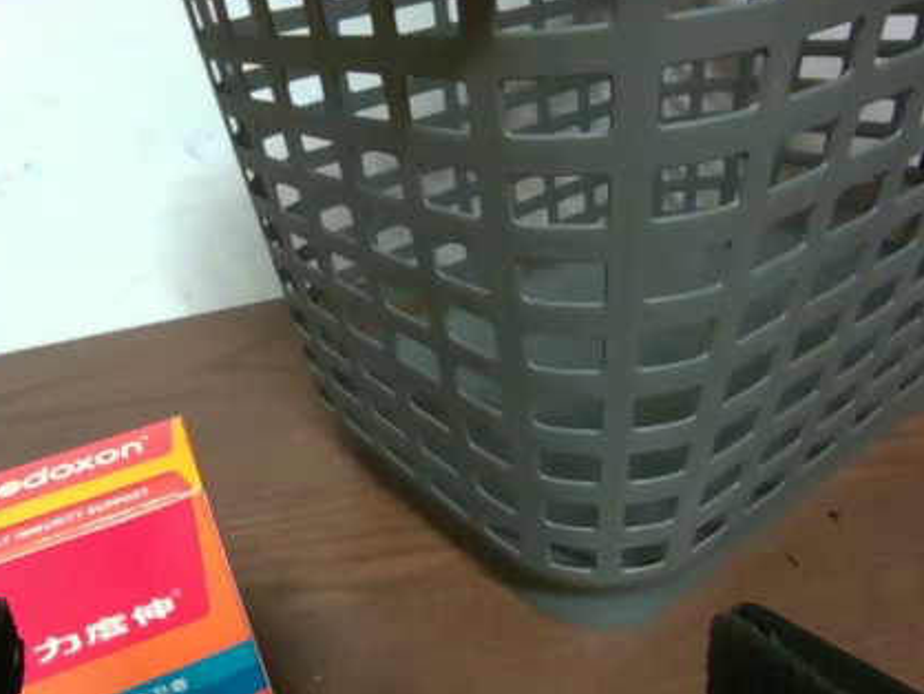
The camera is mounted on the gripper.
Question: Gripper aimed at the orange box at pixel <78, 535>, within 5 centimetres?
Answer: no

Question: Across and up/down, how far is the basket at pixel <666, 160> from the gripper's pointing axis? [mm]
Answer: To center the basket at pixel <666, 160> on the tool axis, the gripper moves 66 millimetres right and 48 millimetres up.

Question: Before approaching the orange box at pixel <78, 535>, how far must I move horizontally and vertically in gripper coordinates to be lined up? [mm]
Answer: The gripper should go 67 millimetres left and 33 millimetres down.

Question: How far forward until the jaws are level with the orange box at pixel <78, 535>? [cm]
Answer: 6.4 centimetres along the approach axis.

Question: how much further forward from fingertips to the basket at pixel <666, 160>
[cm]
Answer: About 9.0 centimetres, forward only.

